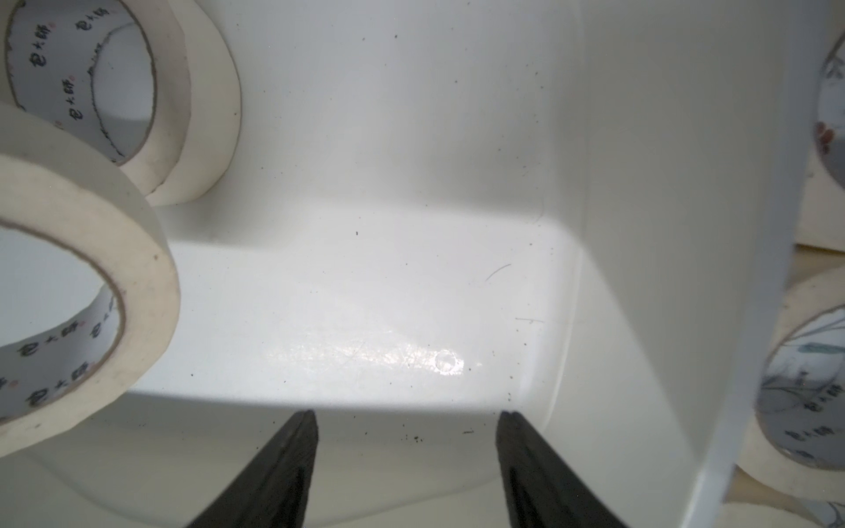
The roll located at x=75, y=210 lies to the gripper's left.
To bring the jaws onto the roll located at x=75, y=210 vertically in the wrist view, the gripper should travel 6.5 centimetres up.
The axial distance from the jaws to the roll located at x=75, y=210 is 0.9 centimetres.
